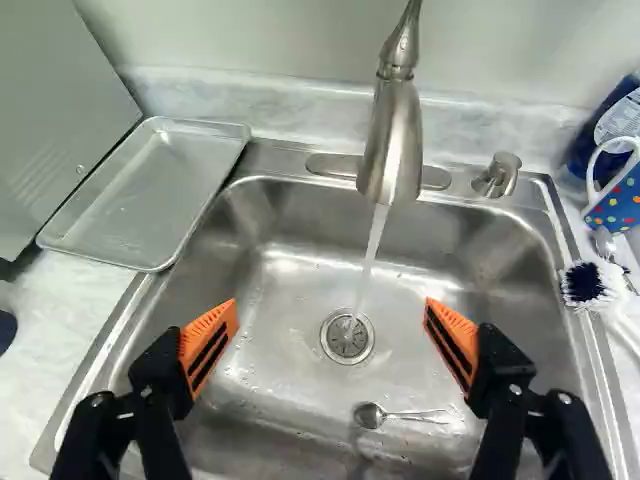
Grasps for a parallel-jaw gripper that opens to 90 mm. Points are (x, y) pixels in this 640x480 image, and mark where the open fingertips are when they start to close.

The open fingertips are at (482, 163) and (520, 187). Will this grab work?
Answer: Yes

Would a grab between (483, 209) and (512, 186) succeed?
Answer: No

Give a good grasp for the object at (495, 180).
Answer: [[473, 164], [527, 187]]

